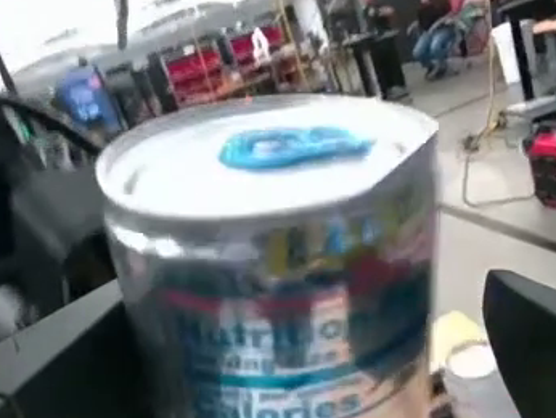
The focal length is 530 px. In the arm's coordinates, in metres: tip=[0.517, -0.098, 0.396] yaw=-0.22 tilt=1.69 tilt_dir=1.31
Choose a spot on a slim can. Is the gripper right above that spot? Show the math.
Slim can: at (256, 285)
Where the gripper would land: (320, 302)
Gap right in the picture ≈ -0.006 m
Gap up in the picture ≈ -0.032 m, after correcting for the viewing angle (in raw pixels, the point is above the landing spot)
Picture right, in the arm's axes = (cos(yaw), sin(yaw)) = (cos(-0.22), sin(-0.22)) = (0.976, -0.218)
Picture up, in the arm's axes = (-sin(yaw), cos(yaw)) = (0.218, 0.976)
Move = gap right × picture right + gap up × picture up = -0.006 × (0.976, -0.218) + (-0.032) × (0.218, 0.976) = (-0.013, -0.030) m
Goal = tip + move = (0.517, -0.098) + (-0.013, -0.030) = (0.504, -0.128) m
Distance to move = √((-0.013)² + (-0.030)²) = 0.033 m
Lined up (within 0.02 m)? 0.033 ≥ 0.02, so no
